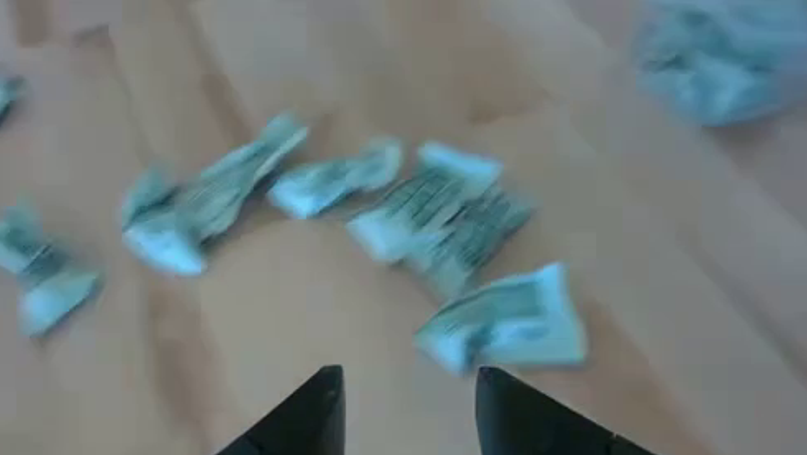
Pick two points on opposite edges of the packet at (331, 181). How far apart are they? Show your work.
Actual size: about 5.4 cm
Edge pixels: (275, 204), (402, 153)
Apparent size = sqrt((402 - 275)^2 + (204 - 153)^2) = 137 px
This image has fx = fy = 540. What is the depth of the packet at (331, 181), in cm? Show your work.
Distance from the camera = focal length * actual size / apparent size = 540 * 5.4 / 137 = 21.3 cm
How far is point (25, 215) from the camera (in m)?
0.210
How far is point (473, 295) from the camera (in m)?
0.183
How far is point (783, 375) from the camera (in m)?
0.178
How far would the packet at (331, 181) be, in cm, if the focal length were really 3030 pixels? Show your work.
Distance from the camera = focal length * actual size / apparent size = 3030 * 5.4 / 137 = 119.4 cm
